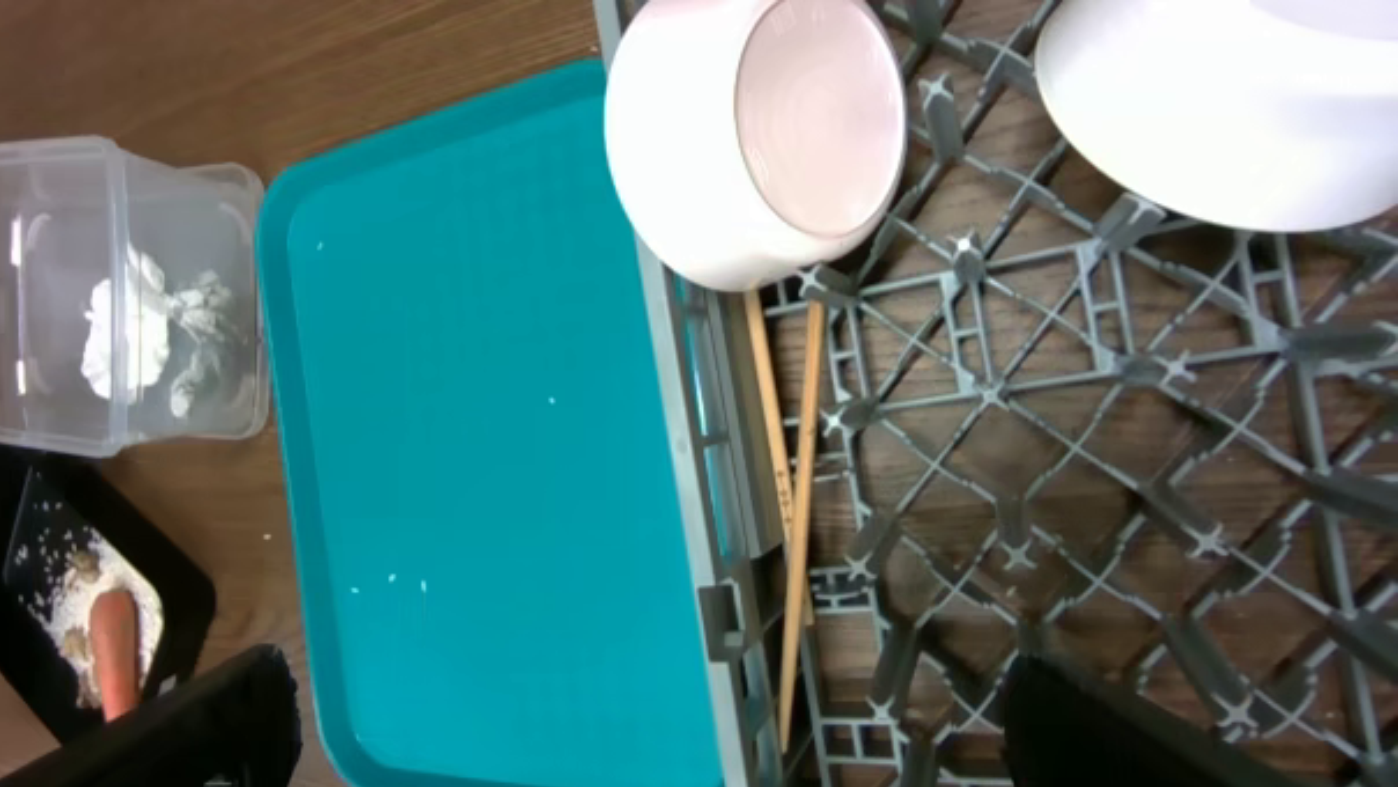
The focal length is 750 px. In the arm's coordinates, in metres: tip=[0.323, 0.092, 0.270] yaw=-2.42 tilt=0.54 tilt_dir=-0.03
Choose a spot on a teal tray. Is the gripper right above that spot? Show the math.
Teal tray: at (510, 683)
Spot straight below the gripper: (890, 452)
Error right in the picture ≈ -0.212 m
Error up in the picture ≈ -0.152 m
Picture right, in the arm's axes = (cos(yaw), sin(yaw)) = (cos(-2.42), sin(-2.42)) = (-0.751, -0.661)
Picture up, in the arm's axes = (-sin(yaw), cos(yaw)) = (0.661, -0.751)
Move = error right · picture right + error up · picture up = -0.212 · (-0.751, -0.661) + (-0.152) · (0.661, -0.751) = (0.059, 0.254) m
New position = tip + move = (0.323, 0.092) + (0.059, 0.254) = (0.382, 0.346) m
Distance to move = √(0.059² + 0.254²) = 0.261 m
Lined up (within 0.02 m)? 0.261 ≥ 0.02, so no
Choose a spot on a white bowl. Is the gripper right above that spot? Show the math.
White bowl: at (758, 84)
Spot straight below the gripper: (890, 452)
Error right in the picture ≈ -0.032 m
Error up in the picture ≈ 0.129 m
Picture right, in the arm's axes = (cos(yaw), sin(yaw)) = (cos(-2.42), sin(-2.42)) = (-0.751, -0.661)
Picture up, in the arm's axes = (-sin(yaw), cos(yaw)) = (0.661, -0.751)
Move = error right · picture right + error up · picture up = -0.032 · (-0.751, -0.661) + 0.129 · (0.661, -0.751) = (0.109, -0.076) m
New position = tip + move = (0.323, 0.092) + (0.109, -0.076) = (0.432, 0.016) m
Distance to move = √(0.109² + (-0.076)²) = 0.133 m
Lined up (within 0.02 m)? 0.133 ≥ 0.02, so no
